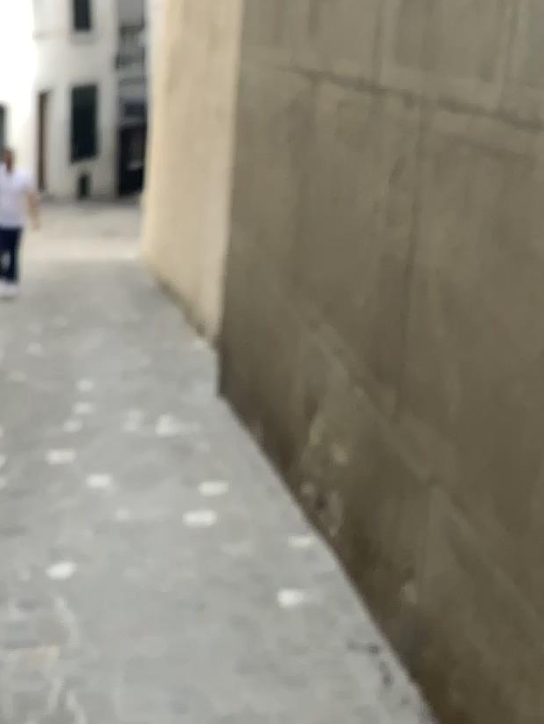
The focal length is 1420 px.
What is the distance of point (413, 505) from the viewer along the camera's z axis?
3734 millimetres

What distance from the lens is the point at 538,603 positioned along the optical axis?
277 cm

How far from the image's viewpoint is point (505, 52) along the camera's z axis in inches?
121

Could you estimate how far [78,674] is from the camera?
12.3 ft

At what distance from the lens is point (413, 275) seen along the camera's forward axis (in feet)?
12.6
